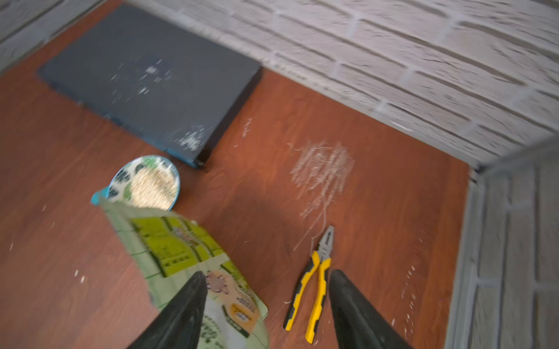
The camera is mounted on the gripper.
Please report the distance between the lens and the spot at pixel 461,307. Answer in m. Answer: 0.344 meters
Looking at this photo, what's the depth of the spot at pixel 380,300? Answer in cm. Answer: 35.0 centimeters
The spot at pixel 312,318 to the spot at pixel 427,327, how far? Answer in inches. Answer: 8.0 inches
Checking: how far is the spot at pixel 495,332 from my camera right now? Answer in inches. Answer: 11.6 inches
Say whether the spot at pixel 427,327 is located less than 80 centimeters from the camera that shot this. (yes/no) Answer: Yes
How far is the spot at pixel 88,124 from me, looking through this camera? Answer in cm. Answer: 45.8 centimeters
